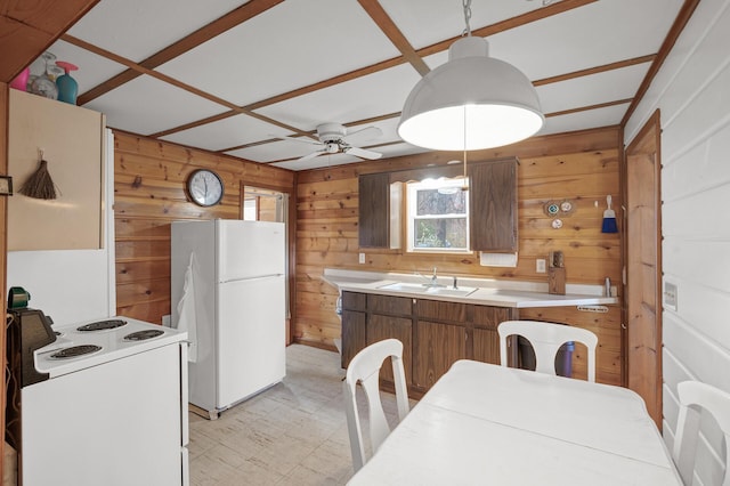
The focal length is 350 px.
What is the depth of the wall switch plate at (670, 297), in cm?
163.6
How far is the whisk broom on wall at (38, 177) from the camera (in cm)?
165.5
